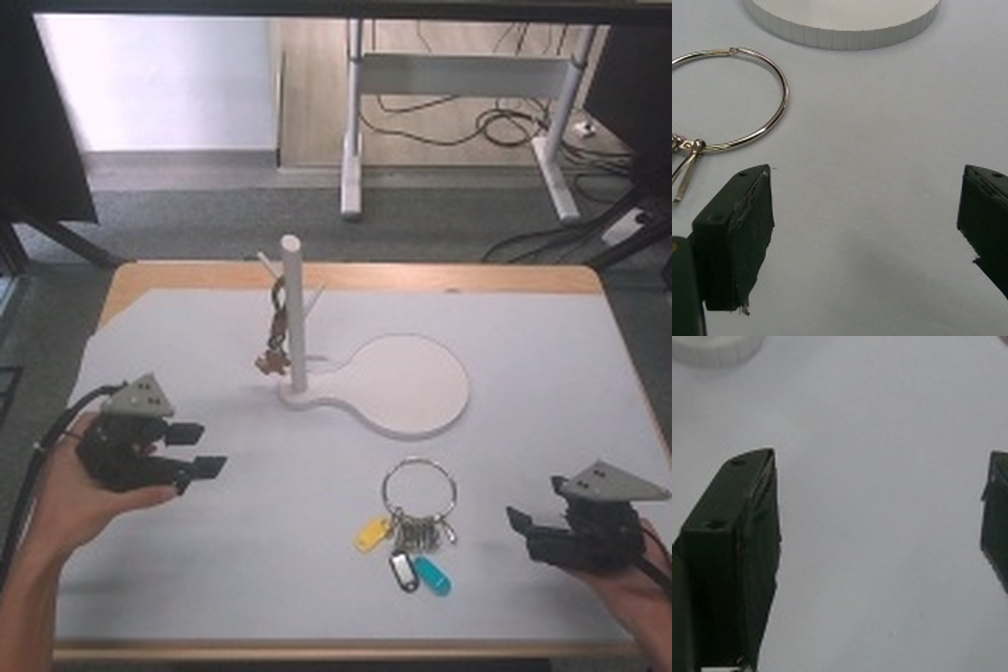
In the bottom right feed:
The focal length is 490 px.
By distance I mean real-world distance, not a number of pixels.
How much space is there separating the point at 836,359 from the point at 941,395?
0.061 m

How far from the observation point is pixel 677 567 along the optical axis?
0.076m

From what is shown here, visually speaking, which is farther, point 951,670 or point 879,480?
point 879,480

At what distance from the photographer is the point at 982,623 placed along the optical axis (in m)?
0.211

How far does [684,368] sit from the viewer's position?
0.848 feet

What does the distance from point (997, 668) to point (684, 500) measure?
157 mm

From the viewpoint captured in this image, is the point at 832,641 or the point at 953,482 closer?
the point at 832,641

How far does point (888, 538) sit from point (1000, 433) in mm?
87

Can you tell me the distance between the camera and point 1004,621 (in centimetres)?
21.2

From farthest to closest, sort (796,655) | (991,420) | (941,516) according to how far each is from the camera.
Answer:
(991,420)
(941,516)
(796,655)

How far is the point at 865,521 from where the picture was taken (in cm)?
22.8

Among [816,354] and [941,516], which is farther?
[816,354]

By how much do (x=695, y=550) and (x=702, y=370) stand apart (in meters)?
0.202

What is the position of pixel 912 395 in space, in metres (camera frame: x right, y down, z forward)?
(0.039, -0.059, 0.261)

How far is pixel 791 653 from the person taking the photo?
201mm

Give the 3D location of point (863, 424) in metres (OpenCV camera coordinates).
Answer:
(0.012, -0.041, 0.251)

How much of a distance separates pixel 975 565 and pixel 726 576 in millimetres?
165

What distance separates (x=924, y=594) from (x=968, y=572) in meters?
0.024

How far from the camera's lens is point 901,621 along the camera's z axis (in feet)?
0.686

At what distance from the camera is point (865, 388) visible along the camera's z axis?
261 mm

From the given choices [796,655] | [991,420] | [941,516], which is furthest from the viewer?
[991,420]

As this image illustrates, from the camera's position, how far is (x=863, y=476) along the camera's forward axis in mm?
238

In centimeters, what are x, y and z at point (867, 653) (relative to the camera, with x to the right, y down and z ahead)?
(1.2, 6.2, 20.2)
